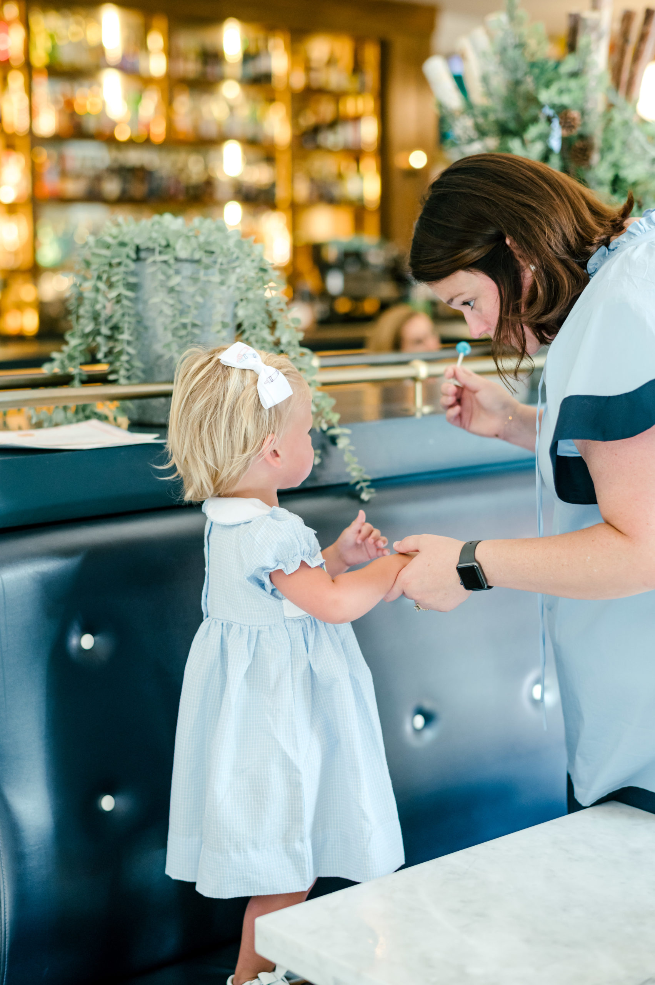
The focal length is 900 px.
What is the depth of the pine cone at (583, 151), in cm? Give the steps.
Endpoints: (582, 137), (582, 167)
Physical span ≈ 6.7 cm
Span in pixels = 167 - 137 = 30 px
Distance from the camera = focal length · physical span / span in pixels = 900 · 6.7 / 30 = 201.0 cm
